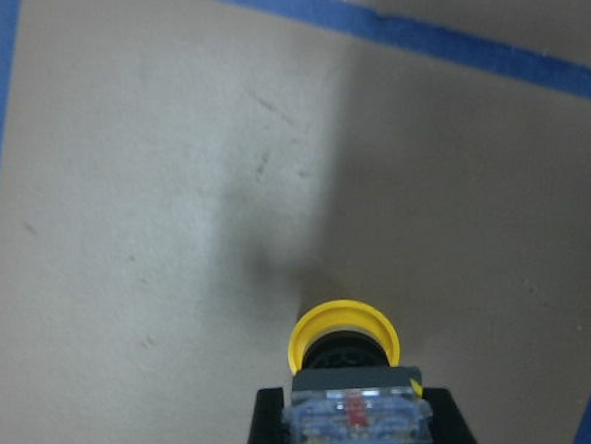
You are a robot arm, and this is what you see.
Query: Is pixel (263,42) nearer to the camera than pixel (378,389), or the other way round? Reply in plain English.
Result: Of the two, pixel (378,389) and pixel (263,42), the one nearest the camera is pixel (378,389).
Query: Estimate the camera's range to pixel (374,249). Answer in m. Reply in plain English.
Result: Pixel (374,249) is at a depth of 0.206 m.
Query: How far from pixel (374,249) is pixel (316,142), in m? Reply in plain English.
Result: Taking depth into account, pixel (316,142) and pixel (374,249) are 0.044 m apart.
Query: Tell me the distance from the viewpoint to pixel (224,241). Answer in m. Reply in plain English.
Result: The distance from the camera to pixel (224,241) is 0.207 m.
